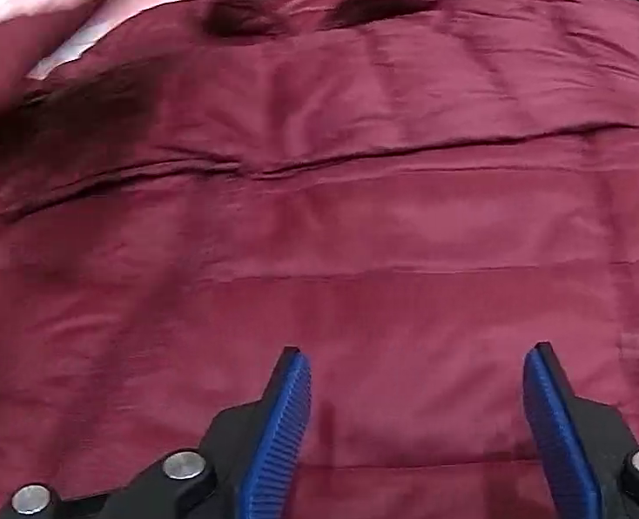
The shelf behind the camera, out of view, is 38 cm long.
Q: what is distance between the maroon quilted jacket at column 327, row 207 and point column 272, row 193
Tell me briefly.
A: approx 2.9 cm
Q: I'd like to know which is nearer the camera: point column 581, row 489 or the maroon quilted jacket at column 327, row 207. Tell me briefly.
A: Closer: point column 581, row 489
Q: Is point column 245, row 233 or point column 7, row 201 the nearer one? Tell me briefly.
A: That's point column 245, row 233.
Q: For point column 566, row 333 and point column 272, row 193, which is farther from the camera? Tell me briefly.
A: The farther one is point column 272, row 193.
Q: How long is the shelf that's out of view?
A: 38 cm
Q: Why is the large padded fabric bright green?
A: It isn't green; the fabric is maroon.
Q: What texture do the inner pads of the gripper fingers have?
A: They are ribbed with fine parallel ridges.
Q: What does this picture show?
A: A robot gripper's two open fingers are held over a spread of maroon, stitched, padded fabric that looks like a quilted garment.
